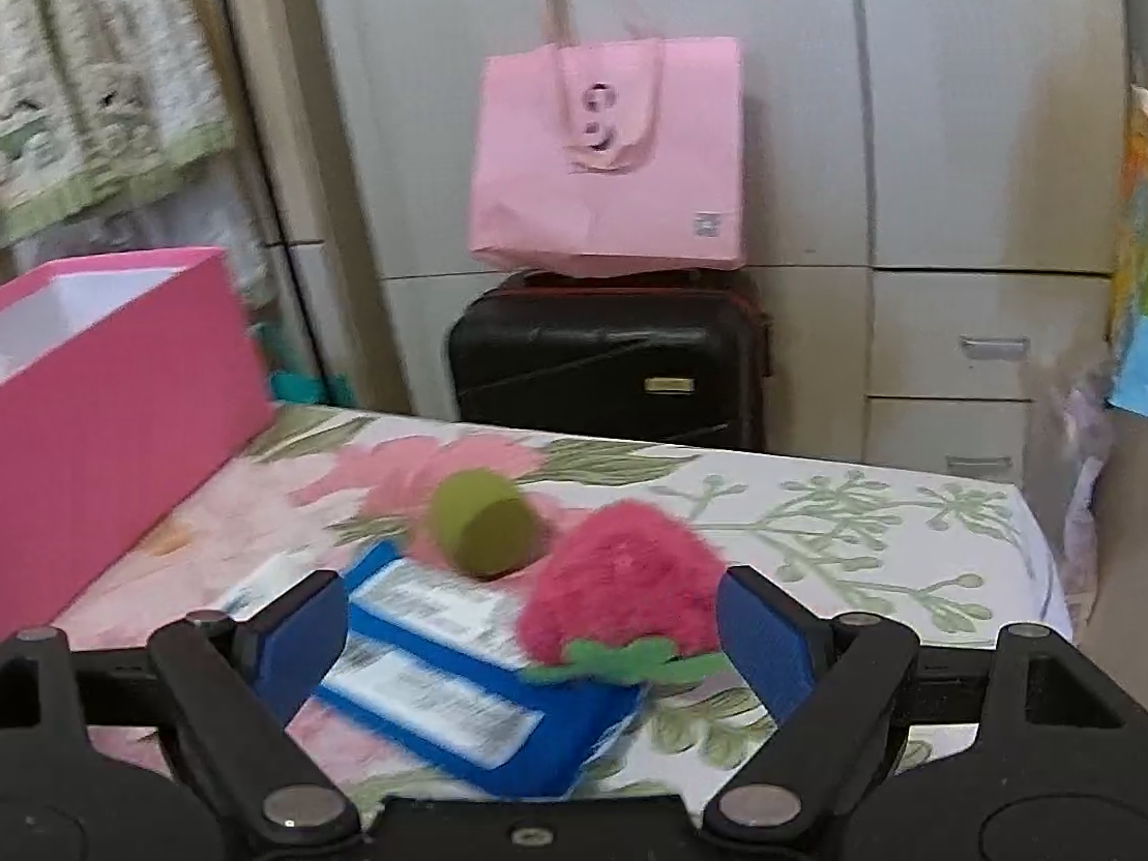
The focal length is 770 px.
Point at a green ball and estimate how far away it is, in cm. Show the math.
Position in the image: (479, 518)
Edges: (450, 476), (514, 569)
Apparent size = sqrt((514 - 450)**2 + (569 - 476)**2) = 113 px
Physical size ~ 4.4 cm
Depth = focal length * physical size / apparent size = 770 * 4.4 / 113 = 30.0 cm
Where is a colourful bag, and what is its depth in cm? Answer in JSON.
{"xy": [607, 169], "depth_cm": 81.3}
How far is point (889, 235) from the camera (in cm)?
85.9
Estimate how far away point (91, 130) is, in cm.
95.2
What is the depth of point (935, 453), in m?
0.983
